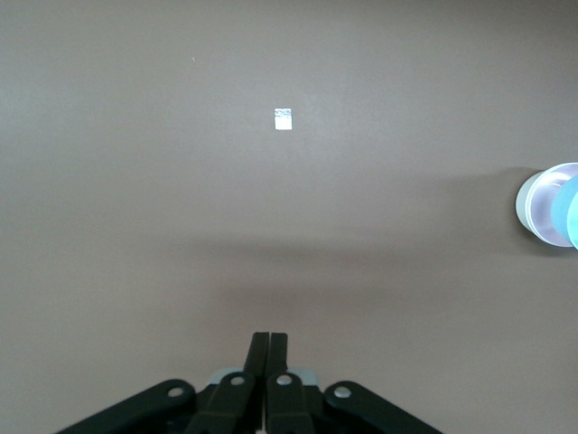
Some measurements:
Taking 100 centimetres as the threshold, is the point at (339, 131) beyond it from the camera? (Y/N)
N

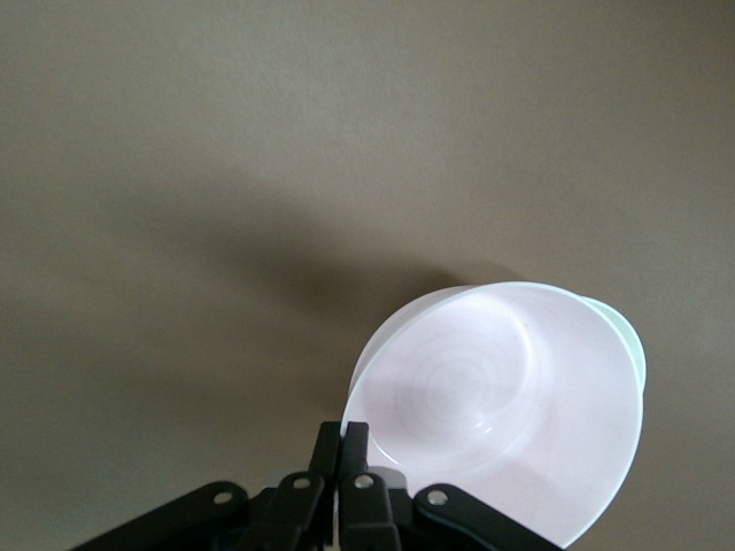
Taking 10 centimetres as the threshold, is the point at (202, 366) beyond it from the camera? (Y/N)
Y

